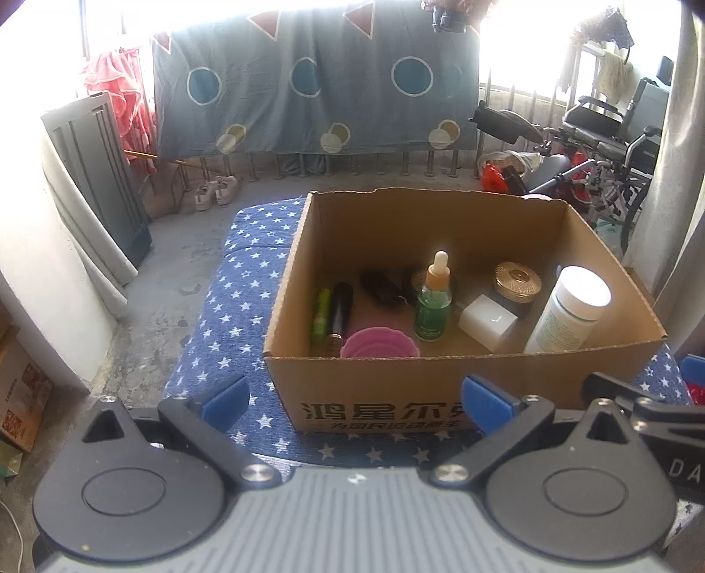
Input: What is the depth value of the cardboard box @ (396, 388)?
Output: 216 mm.
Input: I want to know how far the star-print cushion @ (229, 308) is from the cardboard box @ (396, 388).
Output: 261 mm.
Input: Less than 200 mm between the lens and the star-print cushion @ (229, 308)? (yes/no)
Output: No.
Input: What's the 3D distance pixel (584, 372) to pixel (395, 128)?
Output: 1764 mm.
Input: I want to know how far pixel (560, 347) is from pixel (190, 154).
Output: 2042 mm.
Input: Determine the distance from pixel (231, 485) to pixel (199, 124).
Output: 2013 mm.
